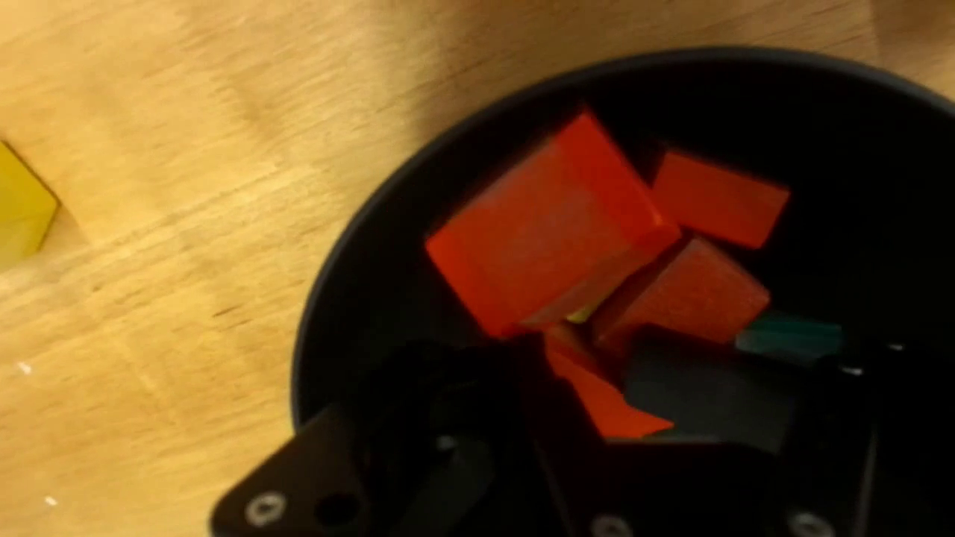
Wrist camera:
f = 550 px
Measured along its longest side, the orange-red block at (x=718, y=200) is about 3 cm.
